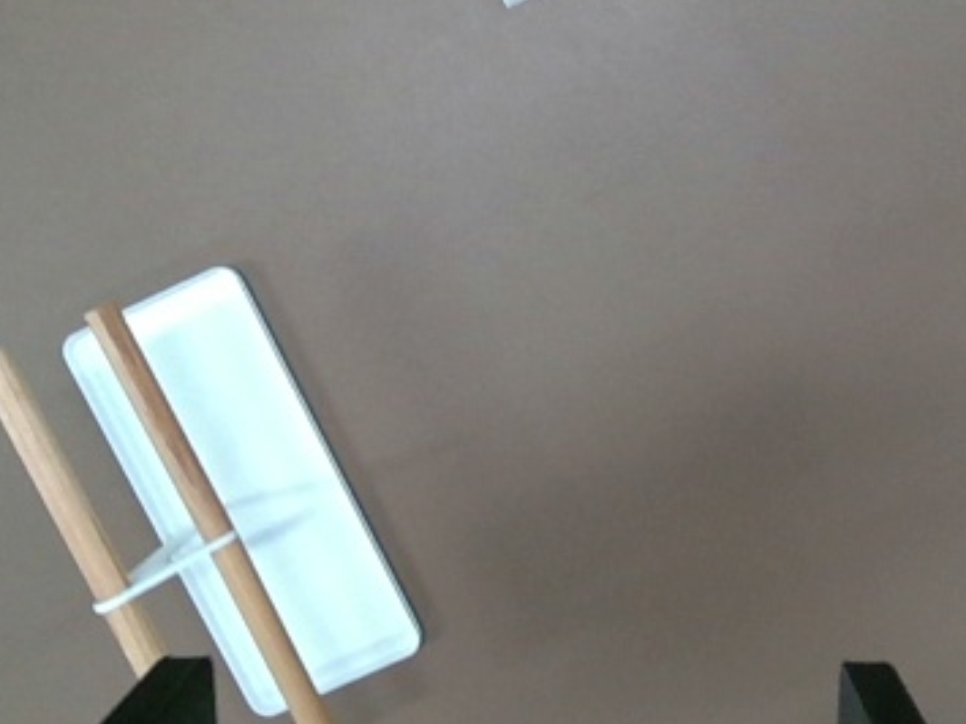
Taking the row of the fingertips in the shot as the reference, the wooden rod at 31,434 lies above it.
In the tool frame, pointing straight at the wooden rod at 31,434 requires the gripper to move down.
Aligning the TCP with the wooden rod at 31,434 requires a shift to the left.
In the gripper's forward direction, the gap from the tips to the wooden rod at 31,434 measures 28.4 cm.
